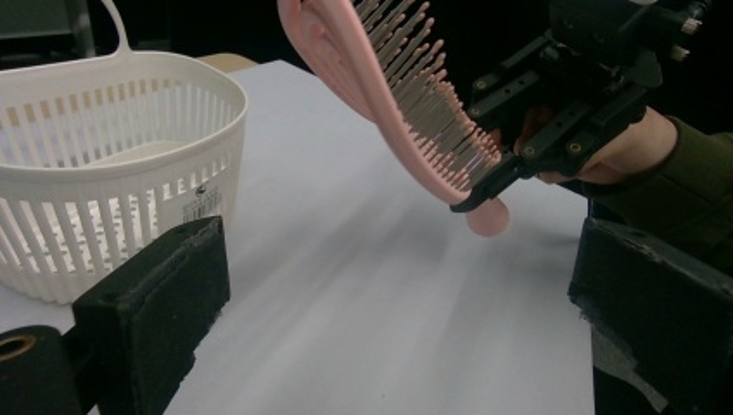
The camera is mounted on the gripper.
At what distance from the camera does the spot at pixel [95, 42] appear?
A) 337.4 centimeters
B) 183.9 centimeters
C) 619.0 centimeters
B) 183.9 centimeters
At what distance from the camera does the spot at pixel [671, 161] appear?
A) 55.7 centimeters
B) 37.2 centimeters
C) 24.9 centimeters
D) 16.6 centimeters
C) 24.9 centimeters
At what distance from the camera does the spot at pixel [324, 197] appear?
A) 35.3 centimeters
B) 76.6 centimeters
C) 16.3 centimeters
A) 35.3 centimeters
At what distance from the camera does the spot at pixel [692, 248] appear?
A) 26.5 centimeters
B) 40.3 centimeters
A) 26.5 centimeters
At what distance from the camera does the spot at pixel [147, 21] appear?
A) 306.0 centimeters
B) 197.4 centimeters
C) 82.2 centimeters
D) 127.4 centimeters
B) 197.4 centimeters
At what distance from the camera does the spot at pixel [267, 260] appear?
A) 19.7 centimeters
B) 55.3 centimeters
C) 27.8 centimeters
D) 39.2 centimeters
C) 27.8 centimeters
